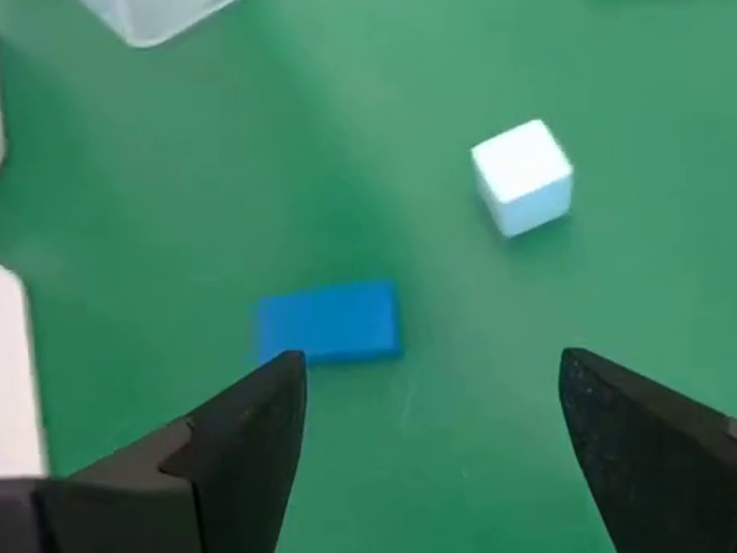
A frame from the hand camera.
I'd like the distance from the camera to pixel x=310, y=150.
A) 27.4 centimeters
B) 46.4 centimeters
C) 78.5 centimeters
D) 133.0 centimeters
A
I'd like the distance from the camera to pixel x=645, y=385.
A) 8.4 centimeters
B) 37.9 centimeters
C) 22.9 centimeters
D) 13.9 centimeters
A
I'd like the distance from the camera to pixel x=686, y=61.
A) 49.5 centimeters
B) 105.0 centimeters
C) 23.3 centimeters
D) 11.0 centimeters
C
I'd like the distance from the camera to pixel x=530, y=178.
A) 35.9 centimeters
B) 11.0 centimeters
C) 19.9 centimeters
C
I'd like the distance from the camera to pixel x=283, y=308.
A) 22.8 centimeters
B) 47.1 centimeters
A
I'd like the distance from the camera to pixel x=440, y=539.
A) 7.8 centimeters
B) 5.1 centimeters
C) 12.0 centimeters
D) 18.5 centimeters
D
